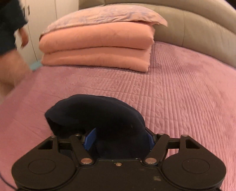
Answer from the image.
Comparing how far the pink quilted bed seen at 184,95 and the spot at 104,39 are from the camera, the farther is the spot at 104,39.
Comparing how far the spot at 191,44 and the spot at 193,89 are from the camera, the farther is the spot at 191,44.
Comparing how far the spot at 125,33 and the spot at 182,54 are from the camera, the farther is the spot at 182,54.
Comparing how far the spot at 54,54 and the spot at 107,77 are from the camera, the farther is the spot at 54,54.
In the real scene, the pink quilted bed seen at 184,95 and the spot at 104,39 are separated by 341 mm, point to point.
